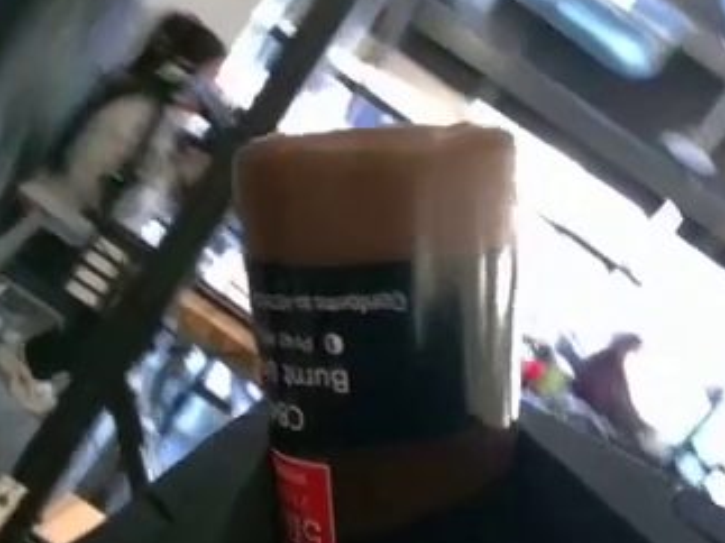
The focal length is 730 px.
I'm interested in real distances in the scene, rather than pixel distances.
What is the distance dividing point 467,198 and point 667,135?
4.46 metres

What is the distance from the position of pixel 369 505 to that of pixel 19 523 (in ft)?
2.02

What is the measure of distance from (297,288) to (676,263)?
4.56m

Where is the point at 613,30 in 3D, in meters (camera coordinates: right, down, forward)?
(1.324, -1.270, 3.963)

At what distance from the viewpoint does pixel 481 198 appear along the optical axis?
0.08 meters

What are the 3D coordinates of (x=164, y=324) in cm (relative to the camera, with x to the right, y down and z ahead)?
(-15.6, 4.2, 56.8)

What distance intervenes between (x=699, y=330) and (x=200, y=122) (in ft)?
11.15

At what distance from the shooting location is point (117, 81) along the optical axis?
1.77 m

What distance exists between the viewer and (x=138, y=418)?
22.91 inches

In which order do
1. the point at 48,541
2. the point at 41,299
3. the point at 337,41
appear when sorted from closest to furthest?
the point at 337,41
the point at 48,541
the point at 41,299

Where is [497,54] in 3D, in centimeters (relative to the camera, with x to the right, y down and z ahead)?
(78.4, -126.5, 437.9)

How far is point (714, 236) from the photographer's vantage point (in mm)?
4125

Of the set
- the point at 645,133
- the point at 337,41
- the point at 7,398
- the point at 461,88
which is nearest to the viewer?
the point at 337,41

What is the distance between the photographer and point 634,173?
164.77 inches

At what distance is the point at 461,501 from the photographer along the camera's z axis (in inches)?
3.24

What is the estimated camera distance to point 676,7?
318.5 cm

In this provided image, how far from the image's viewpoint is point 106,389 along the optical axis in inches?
22.54

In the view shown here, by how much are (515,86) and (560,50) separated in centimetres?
31.5

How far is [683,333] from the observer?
4.21 m

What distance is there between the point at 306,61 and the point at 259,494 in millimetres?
495

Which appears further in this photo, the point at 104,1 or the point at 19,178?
the point at 104,1

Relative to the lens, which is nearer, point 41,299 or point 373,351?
point 373,351

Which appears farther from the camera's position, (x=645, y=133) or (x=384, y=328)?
(x=645, y=133)
